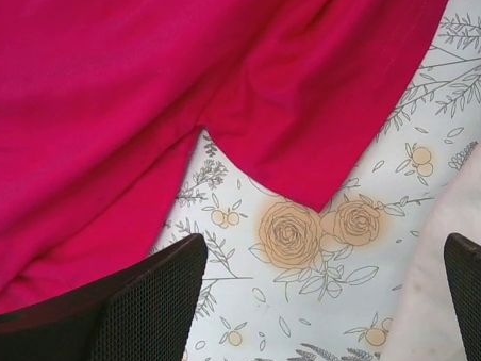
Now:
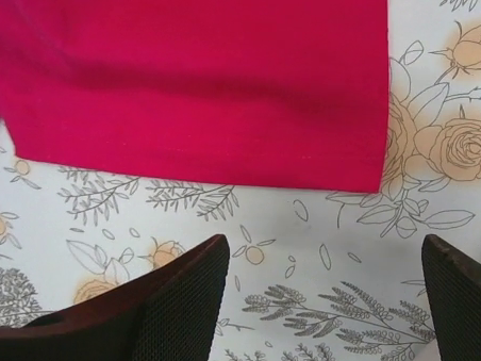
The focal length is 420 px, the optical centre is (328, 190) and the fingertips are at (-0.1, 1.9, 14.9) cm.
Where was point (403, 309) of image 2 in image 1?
[352, 355]
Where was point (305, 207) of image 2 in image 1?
[261, 291]
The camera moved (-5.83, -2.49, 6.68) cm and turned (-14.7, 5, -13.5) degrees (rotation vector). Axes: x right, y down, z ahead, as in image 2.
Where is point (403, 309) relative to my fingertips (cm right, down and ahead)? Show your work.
Match in image 1: (352, 355)
Lens distortion: small
With the camera's turn undone = (352, 355) rotated by (14.7, -5, 13.5) degrees = (290, 238)
Shift in x = 290 - 403 = -113 px
Pixels from centre = 290 - 328 = -38 px
Depth = (focal length * move right - pixels from centre * move ahead) / shift = (420 * (-5.83) - (-38) * 6.68) / (-113) = (-2448.6 - (-253.84)) / (-113) = -2194.76 / (-113) = 19.4 cm
Right of the camera = (x - centre x) * depth / focal length = (403 - 328) * 19.4 / 420 = 3.5 cm
Down from the camera = (y - centre y) * depth / focal length = (309 - 190) * 19.4 / 420 = 5.5 cm
From the fingertips = (right, down, depth) - fingertips = (3.5, 5.5, 19.4) - (-0.1, 1.9, 14.9) = (3.6, 3.6, 4.5) cm
Between the fingers? no
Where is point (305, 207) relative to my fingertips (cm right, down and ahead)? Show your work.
Match in image 1: (261, 291)
Lens distortion: small
With the camera's turn undone = (261, 291) rotated by (14.7, -5, 13.5) degrees = (216, 161)
Shift in x = 216 - 305 = -89 px
Pixels from centre = 216 - 328 = -112 px
Depth = (focal length * move right - pixels from centre * move ahead) / shift = (420 * (-5.83) - (-112) * 6.68) / (-89) = (-2448.6 - (-748.16)) / (-89) = -1700.44 / (-89) = 19.1 cm
Right of the camera = (x - centre x) * depth / focal length = (305 - 328) * 19.1 / 420 = -1.0 cm
Down from the camera = (y - centre y) * depth / focal length = (207 - 190) * 19.1 / 420 = 0.8 cm
From the fingertips = (right, down, depth) - fingertips = (-1.0, 0.8, 19.1) - (-0.1, 1.9, 14.9) = (-0.9, -1.1, 4.2) cm
Between the fingers? no
